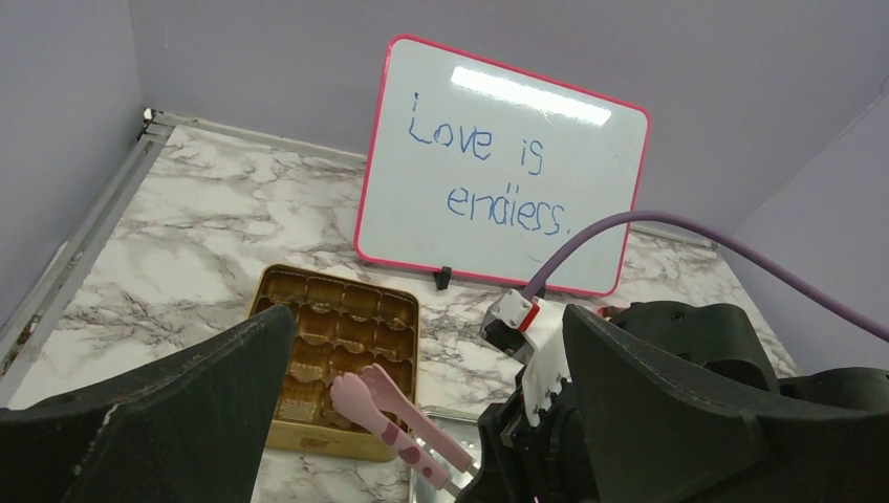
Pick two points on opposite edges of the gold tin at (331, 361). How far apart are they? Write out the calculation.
Real span ≈ 18.6 cm
Edges: (319, 452), (342, 279)
Span in the image = √((342 - 319)² + (452 - 279)²) = 175 px
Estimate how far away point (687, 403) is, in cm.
7.4
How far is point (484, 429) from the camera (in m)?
0.286
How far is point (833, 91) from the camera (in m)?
0.792
